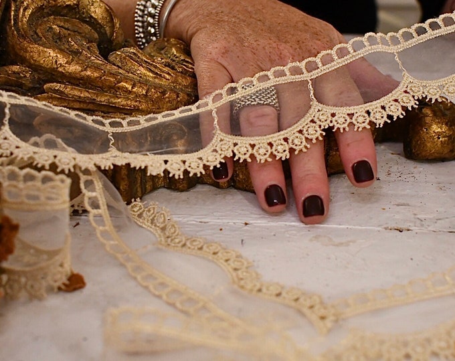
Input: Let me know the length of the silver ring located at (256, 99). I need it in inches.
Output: Around 0.8 inches, longest side.
